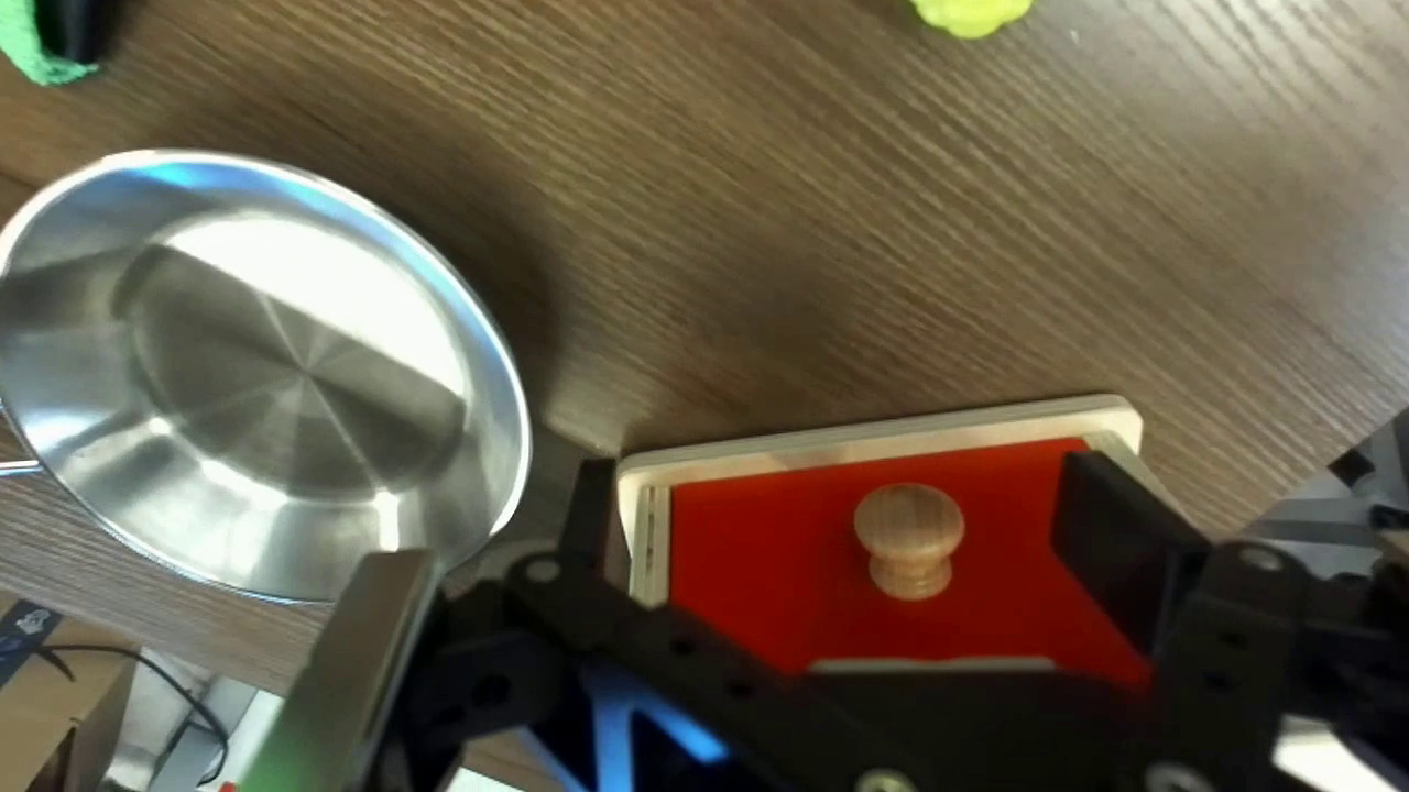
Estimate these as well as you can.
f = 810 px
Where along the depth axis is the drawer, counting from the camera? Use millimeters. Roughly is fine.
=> Approx. 204 mm
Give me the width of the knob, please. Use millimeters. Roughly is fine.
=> Approx. 24 mm
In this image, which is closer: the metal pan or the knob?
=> The knob
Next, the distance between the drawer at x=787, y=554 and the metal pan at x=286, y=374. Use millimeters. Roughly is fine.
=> Approx. 151 mm
